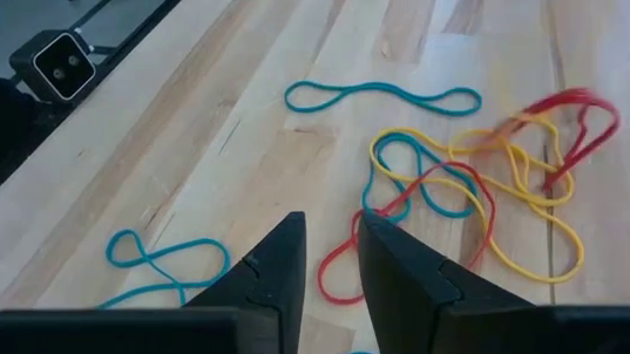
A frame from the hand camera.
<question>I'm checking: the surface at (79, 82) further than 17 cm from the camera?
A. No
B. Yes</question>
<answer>B</answer>
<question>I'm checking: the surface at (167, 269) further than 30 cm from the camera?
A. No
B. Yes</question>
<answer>A</answer>
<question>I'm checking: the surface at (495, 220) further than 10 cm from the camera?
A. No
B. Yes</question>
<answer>B</answer>
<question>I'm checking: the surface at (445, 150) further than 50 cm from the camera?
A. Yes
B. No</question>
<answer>B</answer>
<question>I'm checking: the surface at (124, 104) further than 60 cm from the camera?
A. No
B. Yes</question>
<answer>A</answer>
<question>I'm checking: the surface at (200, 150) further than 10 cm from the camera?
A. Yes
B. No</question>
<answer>A</answer>
